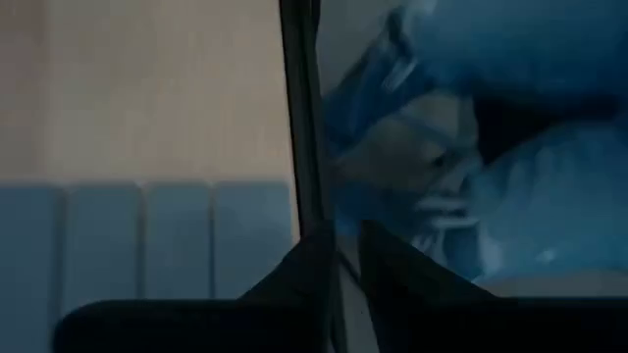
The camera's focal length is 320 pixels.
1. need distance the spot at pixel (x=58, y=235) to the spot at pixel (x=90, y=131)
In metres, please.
0.052
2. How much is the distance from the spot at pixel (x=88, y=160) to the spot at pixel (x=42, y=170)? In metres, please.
0.019
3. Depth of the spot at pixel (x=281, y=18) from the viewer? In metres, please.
0.204
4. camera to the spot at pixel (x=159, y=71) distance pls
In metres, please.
0.174
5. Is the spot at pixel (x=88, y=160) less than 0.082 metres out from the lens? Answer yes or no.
No
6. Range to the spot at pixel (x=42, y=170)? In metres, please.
0.149
